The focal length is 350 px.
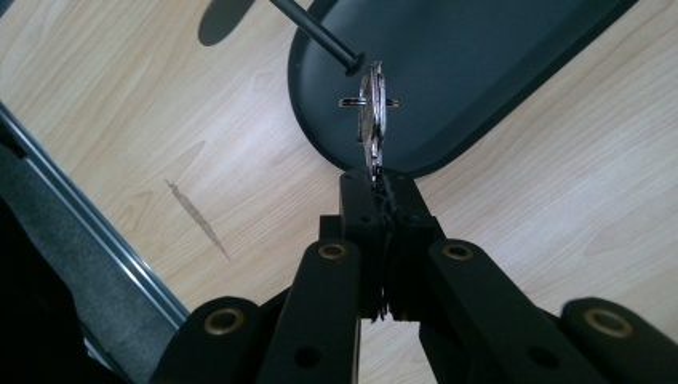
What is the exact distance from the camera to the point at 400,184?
0.351 feet

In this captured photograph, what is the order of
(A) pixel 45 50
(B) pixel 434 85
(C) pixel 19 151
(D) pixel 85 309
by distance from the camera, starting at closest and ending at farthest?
(B) pixel 434 85
(A) pixel 45 50
(C) pixel 19 151
(D) pixel 85 309

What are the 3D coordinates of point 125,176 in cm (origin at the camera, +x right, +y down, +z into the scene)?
(-19.2, -1.3, 31.2)

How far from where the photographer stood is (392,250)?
0.086 metres

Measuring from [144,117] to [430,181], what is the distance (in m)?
0.252

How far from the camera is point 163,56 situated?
28.7 cm

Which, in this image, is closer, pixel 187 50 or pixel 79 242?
pixel 187 50

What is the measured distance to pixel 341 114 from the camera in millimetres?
279

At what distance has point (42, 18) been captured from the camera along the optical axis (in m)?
0.290

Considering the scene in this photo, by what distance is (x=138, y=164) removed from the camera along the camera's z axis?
1.013 feet

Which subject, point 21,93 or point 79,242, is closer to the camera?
point 21,93

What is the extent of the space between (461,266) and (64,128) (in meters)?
0.368

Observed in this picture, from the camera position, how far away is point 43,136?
31.2cm

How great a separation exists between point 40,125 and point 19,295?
0.763m

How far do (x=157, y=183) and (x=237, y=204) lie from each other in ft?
0.249

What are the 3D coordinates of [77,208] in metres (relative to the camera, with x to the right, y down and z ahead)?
(-0.766, 0.051, 1.012)

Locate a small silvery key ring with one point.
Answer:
[370,120]

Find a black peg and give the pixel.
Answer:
[320, 37]

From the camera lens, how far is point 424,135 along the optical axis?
27.7 cm
